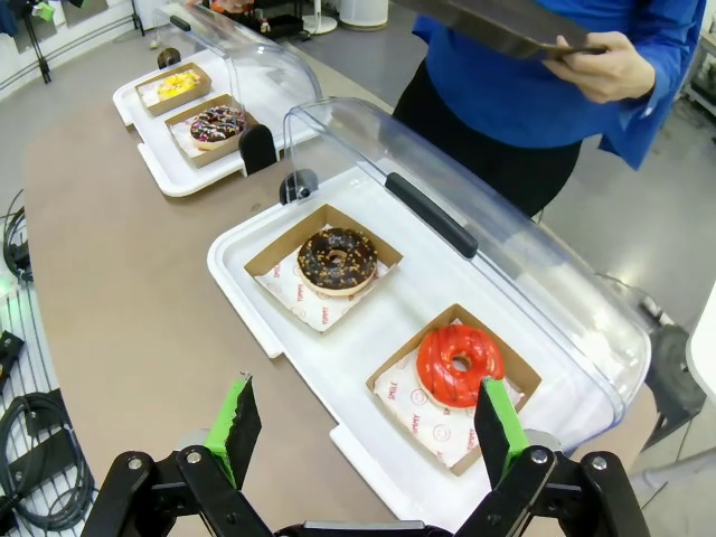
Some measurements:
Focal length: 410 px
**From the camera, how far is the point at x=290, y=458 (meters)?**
Its depth is about 0.377 meters.

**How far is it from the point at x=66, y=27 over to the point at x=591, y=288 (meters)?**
Close to 3.770 meters.

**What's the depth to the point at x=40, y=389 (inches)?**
Close to 20.5 inches.

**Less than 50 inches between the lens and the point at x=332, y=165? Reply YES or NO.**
YES

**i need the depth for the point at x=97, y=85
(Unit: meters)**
Looks like 2.078 meters.

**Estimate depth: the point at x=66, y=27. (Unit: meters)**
Around 2.174 meters.

